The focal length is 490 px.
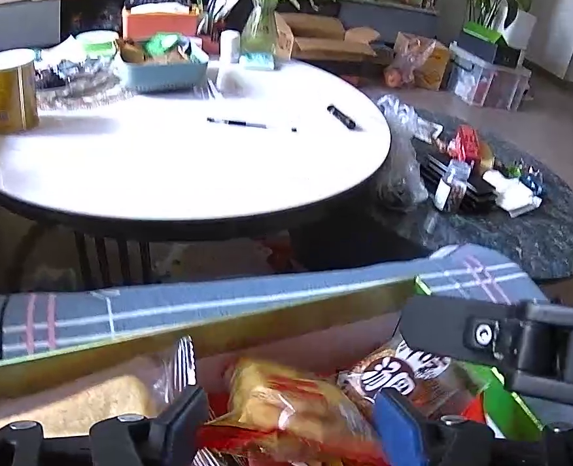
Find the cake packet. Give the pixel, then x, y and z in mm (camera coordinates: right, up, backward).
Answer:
(392, 375), at (48, -63, -210)

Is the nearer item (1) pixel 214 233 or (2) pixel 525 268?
(1) pixel 214 233

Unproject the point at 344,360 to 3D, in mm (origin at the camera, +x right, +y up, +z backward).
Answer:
(30, -66, -247)

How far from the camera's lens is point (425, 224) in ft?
2.490

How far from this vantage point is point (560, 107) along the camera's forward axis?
3.060 metres

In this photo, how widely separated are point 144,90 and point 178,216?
39.1cm

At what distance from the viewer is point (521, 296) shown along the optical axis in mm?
353

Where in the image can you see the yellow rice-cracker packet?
(288, 401)

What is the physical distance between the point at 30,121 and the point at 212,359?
0.632 metres

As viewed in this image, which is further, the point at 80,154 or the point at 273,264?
the point at 273,264

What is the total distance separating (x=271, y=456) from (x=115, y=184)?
48.8 centimetres

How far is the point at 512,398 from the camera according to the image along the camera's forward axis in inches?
7.50

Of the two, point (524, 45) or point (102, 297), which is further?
point (524, 45)

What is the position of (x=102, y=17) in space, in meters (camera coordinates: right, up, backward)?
(-0.779, 0.937, -1.860)

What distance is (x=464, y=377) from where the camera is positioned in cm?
21.4

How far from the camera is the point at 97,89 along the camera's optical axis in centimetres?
79.2

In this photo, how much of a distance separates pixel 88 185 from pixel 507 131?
7.421 ft

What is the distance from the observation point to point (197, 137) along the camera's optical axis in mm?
697

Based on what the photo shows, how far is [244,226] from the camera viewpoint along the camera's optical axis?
56.5 cm
